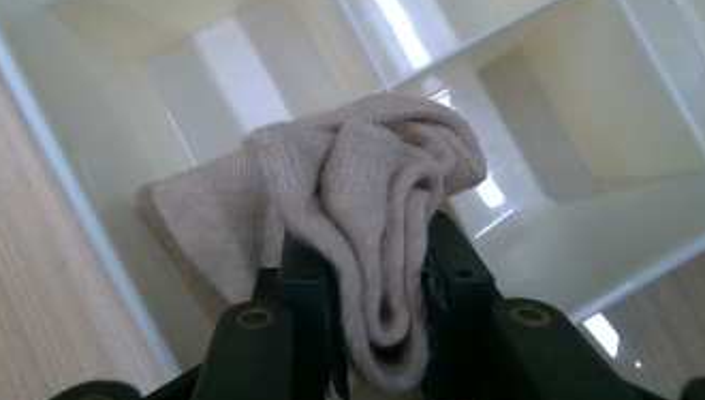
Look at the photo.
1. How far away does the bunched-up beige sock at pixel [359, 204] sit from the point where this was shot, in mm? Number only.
83
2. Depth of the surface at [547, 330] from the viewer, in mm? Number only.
66
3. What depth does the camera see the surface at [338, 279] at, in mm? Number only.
79
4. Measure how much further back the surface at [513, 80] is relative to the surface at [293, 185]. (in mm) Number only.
82
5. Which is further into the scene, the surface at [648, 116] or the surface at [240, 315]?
surface at [648, 116]
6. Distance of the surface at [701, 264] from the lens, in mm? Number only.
173
